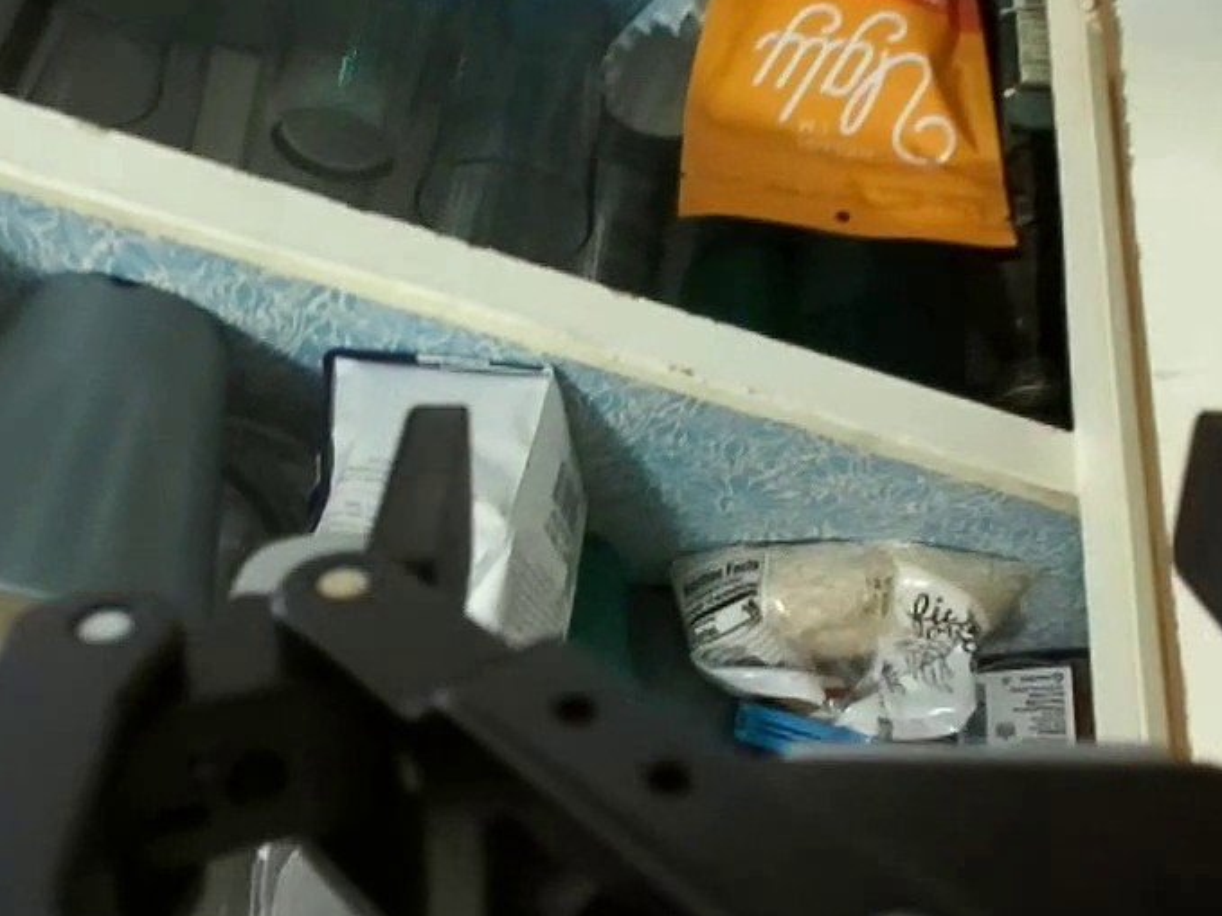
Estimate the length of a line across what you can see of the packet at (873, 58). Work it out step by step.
True size ≈ 12.6 cm
Opposite edges: (701, 41), (989, 70)
Size in the image = √((989 - 701)² + (70 - 41)²) = 289 px
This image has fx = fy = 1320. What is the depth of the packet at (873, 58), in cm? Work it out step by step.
Distance from the camera = focal length · true size / size in the image = 1320 · 12.6 / 289 = 57.6 cm
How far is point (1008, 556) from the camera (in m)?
0.471
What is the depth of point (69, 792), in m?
0.089
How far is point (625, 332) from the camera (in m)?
0.388
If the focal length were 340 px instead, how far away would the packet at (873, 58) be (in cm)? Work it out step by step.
Distance from the camera = focal length · true size / size in the image = 340 · 12.6 / 289 = 14.8 cm
